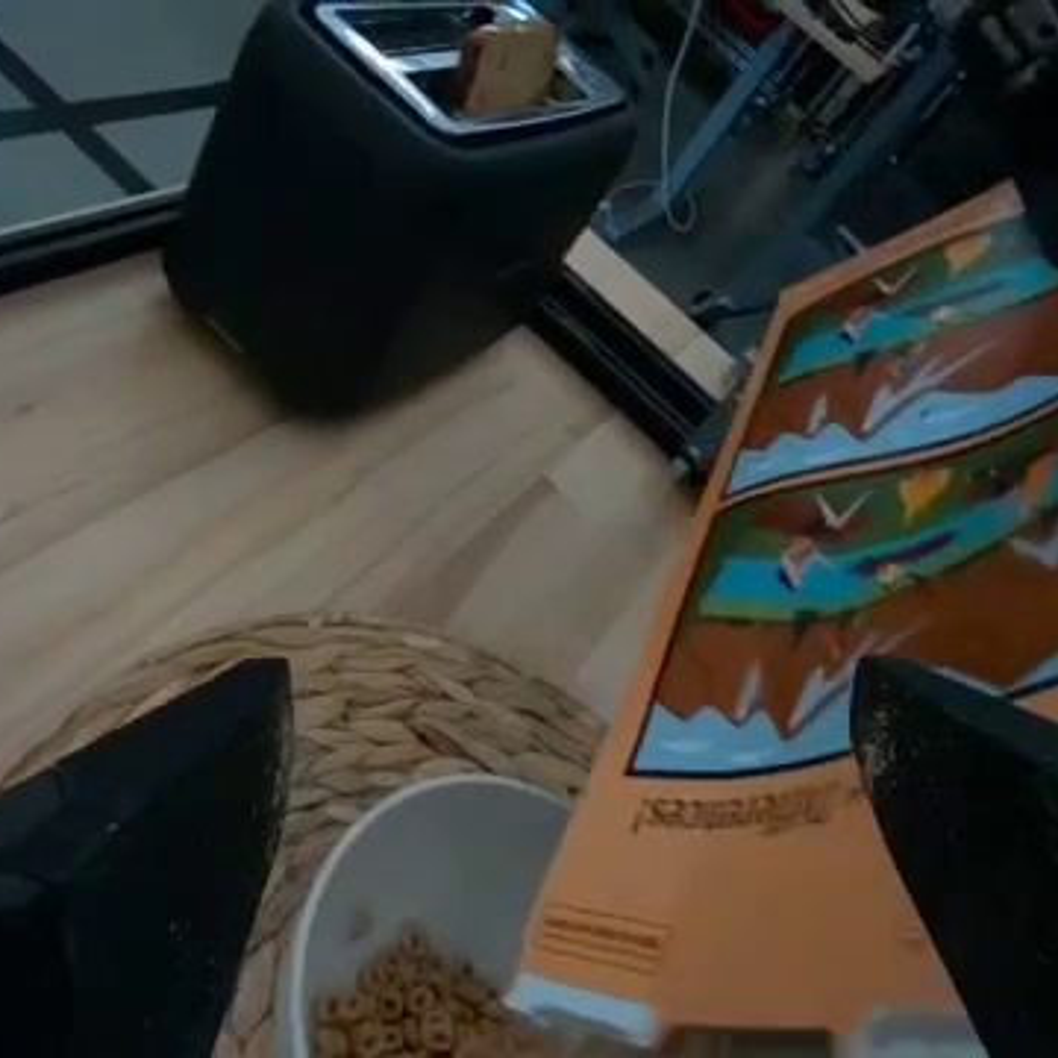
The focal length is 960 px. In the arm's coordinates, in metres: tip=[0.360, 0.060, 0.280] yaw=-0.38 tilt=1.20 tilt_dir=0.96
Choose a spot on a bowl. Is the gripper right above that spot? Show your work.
Bowl: at (439, 938)
Spot straight below the gripper: below the image
Offset right in the image ≈ 0.110 m
Offset up in the image ≈ 0.087 m
Image right, in the arm's axes = (cos(yaw), sin(yaw)) = (cos(-0.38), sin(-0.38)) = (0.929, -0.371)
Image up, in the arm's axes = (-sin(yaw), cos(yaw)) = (0.371, 0.929)
Move = offset right × image right + offset up × image up = 0.110 × (0.929, -0.371) + 0.087 × (0.371, 0.929) = (0.134, 0.040) m
New position = tip + move = (0.360, 0.060) + (0.134, 0.040) = (0.494, 0.100) m
Length of the move = √(0.134² + 0.040²) = 0.140 m
Lined up (within 0.02 m)? 0.140 ≥ 0.02, so no
